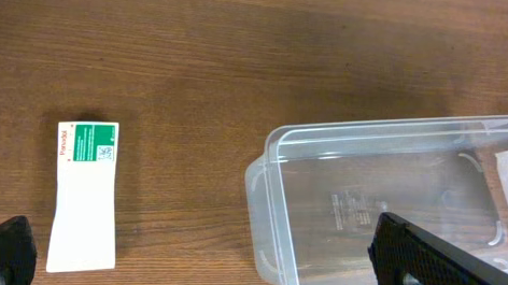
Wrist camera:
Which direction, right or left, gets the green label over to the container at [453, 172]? Right
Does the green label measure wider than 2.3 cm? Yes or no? Yes
